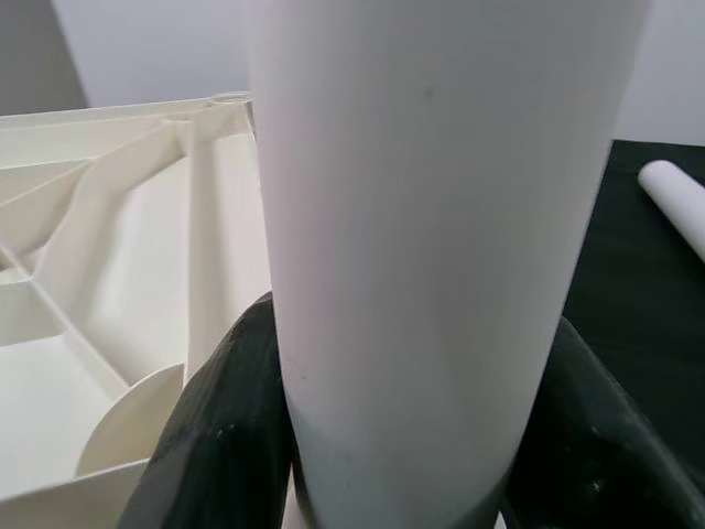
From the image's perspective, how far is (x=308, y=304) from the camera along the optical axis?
52 mm

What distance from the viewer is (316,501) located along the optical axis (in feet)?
0.210

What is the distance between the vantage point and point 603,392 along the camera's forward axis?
0.191 feet

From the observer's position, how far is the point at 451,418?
5.3 centimetres

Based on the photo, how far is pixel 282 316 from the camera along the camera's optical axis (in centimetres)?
5.6

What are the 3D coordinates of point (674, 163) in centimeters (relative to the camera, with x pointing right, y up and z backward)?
(29.4, 8.8, -39.6)

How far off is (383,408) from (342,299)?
1.4cm

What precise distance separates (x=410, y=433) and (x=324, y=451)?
12 millimetres

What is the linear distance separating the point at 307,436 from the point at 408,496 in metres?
0.015

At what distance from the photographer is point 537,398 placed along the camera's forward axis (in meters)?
0.060

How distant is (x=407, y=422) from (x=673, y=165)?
1.465 ft

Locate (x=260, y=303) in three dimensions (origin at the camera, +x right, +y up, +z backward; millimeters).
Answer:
(-15, -7, -76)

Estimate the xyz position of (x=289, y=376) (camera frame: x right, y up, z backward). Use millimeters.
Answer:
(-8, -15, -58)

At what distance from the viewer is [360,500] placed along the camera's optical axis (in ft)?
0.193

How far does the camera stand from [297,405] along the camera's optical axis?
0.059 m

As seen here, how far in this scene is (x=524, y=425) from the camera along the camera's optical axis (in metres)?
0.059

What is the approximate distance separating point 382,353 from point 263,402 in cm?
1.9
